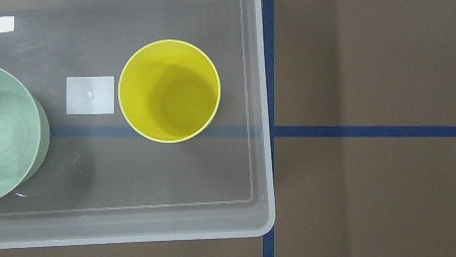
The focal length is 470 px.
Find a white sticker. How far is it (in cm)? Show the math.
Pixel: (89, 94)
Edge pixels: (90, 77), (90, 113)
Apparent size = 113 - 77 = 36 px
Real size ≈ 3.4 cm
Distance = focal length · real size / apparent size = 470 · 3.4 / 36 = 44.4 cm
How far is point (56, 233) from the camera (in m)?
0.360
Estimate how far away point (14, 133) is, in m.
0.434
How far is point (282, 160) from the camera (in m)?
0.424
